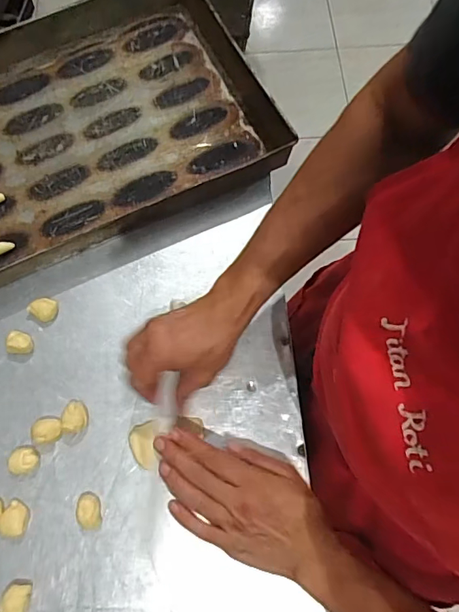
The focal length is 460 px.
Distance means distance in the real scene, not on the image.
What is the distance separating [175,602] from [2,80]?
0.73 metres

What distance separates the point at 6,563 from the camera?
49.8 cm

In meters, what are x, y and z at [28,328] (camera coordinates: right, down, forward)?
(-0.255, 0.027, 0.552)

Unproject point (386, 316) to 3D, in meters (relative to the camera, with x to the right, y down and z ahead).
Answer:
(0.103, 0.004, 0.334)

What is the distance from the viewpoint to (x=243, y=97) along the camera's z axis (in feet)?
2.12

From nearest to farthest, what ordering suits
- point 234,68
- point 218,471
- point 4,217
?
1. point 218,471
2. point 4,217
3. point 234,68

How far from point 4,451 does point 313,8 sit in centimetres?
194.5

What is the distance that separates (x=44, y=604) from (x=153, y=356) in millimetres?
287

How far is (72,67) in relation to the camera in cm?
65.3

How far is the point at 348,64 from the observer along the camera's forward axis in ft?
5.61

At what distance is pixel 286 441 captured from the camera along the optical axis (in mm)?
554

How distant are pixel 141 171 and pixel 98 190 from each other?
0.07 metres

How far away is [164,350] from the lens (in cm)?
46.8

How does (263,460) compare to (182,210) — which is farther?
(182,210)

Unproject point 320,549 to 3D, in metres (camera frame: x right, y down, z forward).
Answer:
(0.078, 0.221, 0.466)

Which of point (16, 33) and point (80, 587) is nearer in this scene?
point (80, 587)

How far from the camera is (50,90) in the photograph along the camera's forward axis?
0.64 meters

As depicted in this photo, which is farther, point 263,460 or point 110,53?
point 110,53

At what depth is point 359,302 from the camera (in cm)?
35.6

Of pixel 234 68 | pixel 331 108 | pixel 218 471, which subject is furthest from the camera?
pixel 331 108

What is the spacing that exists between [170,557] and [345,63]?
176.8 cm

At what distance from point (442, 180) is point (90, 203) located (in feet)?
1.49

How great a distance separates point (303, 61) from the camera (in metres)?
1.72
